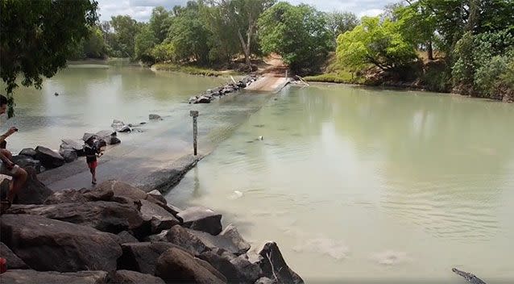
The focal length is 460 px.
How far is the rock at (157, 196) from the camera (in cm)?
878.9
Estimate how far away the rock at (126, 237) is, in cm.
596.1
